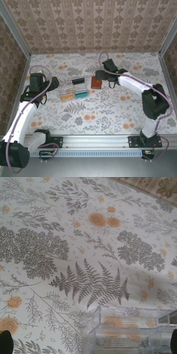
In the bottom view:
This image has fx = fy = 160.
Getting the TCP in line with the organizer at pixel (132, 342) takes seventy-nine millimetres to the right and one hundred sixty-three millimetres down.
The range from the camera to the organizer at pixel (132, 342) is two hundred ninety-six millimetres.
